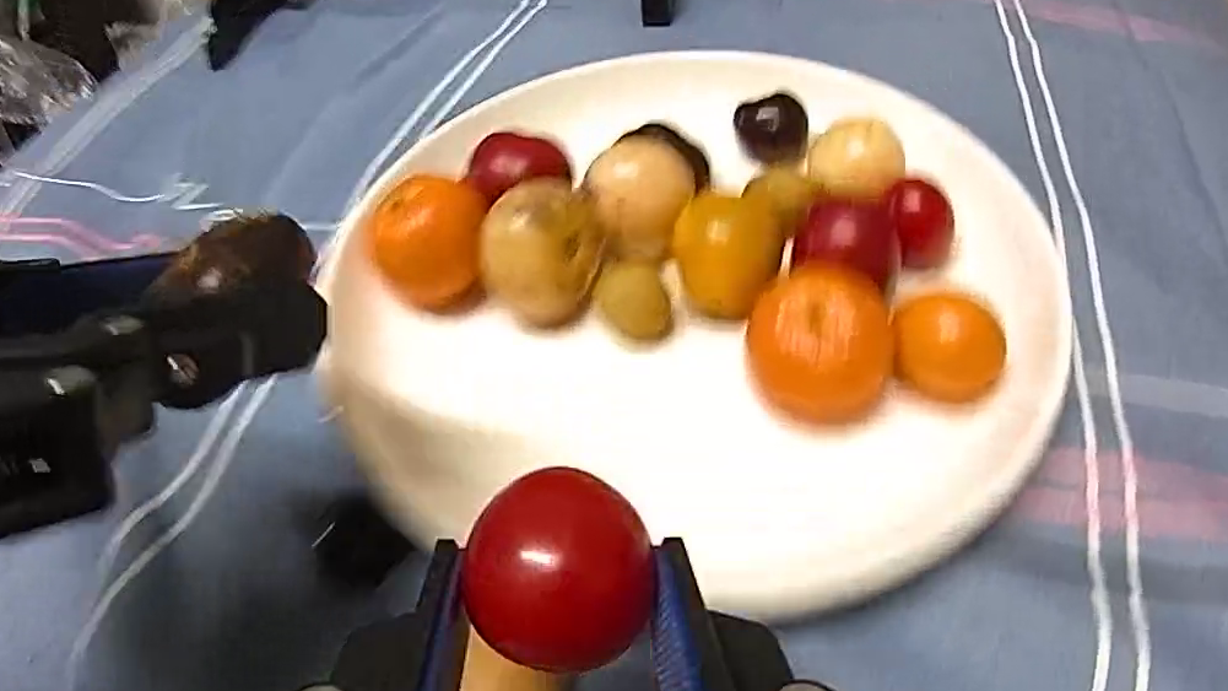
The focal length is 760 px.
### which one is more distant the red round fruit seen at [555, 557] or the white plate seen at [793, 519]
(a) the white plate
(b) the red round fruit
a

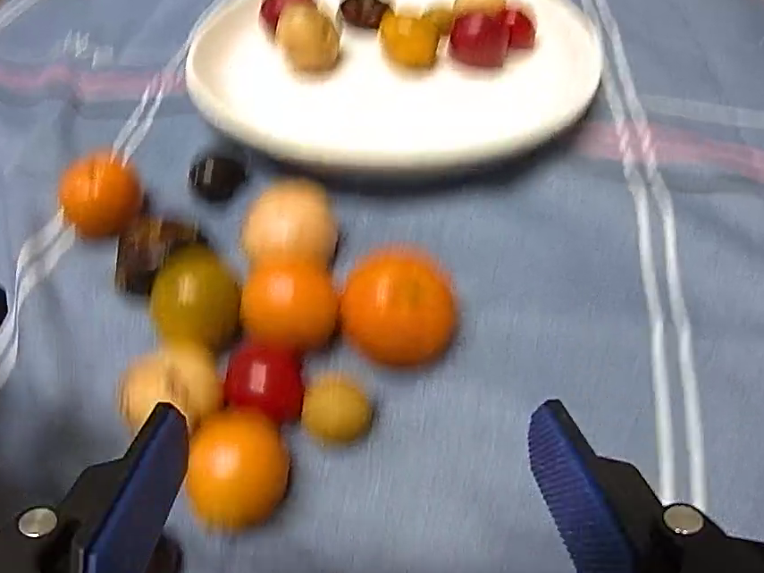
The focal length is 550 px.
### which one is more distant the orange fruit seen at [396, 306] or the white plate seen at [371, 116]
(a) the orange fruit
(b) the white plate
b

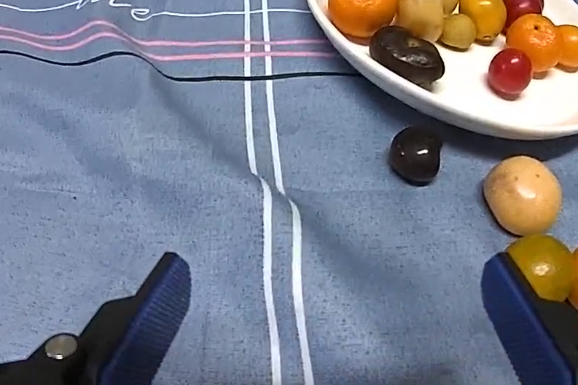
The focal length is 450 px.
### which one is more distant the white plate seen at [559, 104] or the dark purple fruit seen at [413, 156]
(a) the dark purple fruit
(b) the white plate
b

